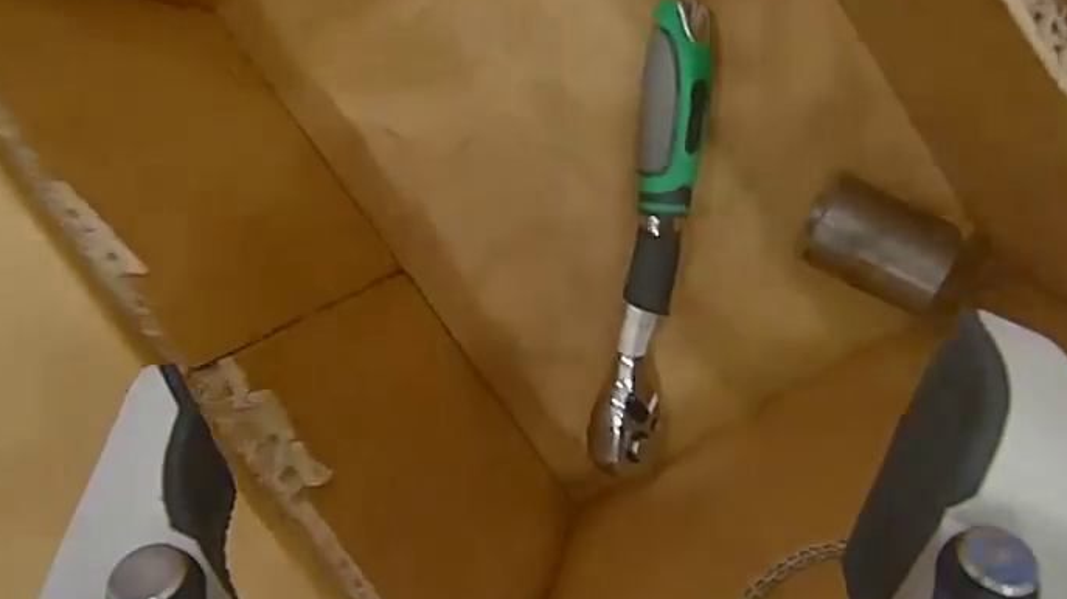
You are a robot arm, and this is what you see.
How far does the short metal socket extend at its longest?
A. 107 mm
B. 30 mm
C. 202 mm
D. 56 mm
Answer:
D. 56 mm
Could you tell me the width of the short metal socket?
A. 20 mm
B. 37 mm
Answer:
B. 37 mm
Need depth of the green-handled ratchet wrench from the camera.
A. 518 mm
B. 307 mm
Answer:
B. 307 mm
